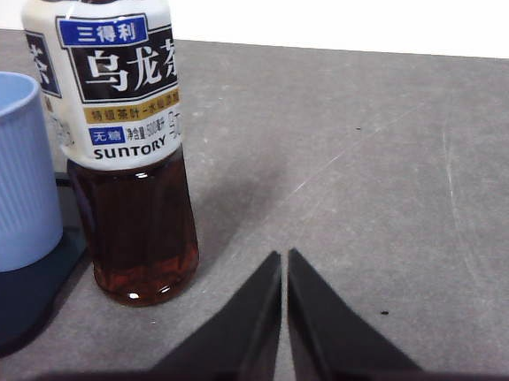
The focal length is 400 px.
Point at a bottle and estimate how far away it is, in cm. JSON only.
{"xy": [96, 22], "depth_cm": 15.5}
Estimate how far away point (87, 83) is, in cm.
16.5
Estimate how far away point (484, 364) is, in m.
0.223
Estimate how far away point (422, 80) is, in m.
0.586
